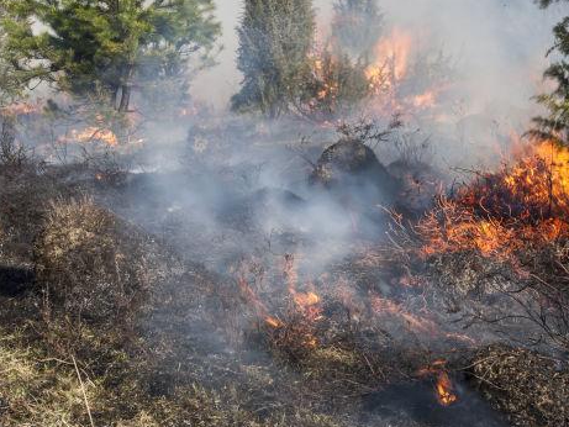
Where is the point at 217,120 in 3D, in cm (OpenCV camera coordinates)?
(-243, -349, 2080)

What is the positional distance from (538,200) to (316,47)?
1385 cm

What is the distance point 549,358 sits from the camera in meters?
5.14

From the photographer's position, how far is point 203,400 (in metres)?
4.91

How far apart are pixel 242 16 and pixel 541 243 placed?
13.5 m

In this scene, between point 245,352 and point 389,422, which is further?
point 245,352

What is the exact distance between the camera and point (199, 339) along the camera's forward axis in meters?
6.11

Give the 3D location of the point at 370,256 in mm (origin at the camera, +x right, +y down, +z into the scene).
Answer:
(1316, 638, 8336)

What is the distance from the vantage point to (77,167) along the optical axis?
11.5 meters

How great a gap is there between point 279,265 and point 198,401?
3.38 meters

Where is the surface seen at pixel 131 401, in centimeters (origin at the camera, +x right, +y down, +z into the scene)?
(-122, 152, 485)

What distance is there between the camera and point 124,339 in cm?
585

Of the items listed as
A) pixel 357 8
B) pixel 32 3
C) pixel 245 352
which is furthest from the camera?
pixel 357 8

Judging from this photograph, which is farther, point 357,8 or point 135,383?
point 357,8

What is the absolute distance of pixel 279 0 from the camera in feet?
57.3

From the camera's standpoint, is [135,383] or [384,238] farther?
[384,238]

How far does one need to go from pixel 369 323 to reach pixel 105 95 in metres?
11.4

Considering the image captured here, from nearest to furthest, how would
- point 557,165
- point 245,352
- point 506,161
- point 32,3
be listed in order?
point 245,352 → point 557,165 → point 506,161 → point 32,3

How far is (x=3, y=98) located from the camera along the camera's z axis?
1742cm

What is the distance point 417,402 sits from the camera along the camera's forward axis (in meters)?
5.02

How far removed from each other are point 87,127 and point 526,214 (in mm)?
12284

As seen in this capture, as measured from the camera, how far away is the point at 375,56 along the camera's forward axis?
83.1 ft

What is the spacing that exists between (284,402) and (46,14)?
1314cm
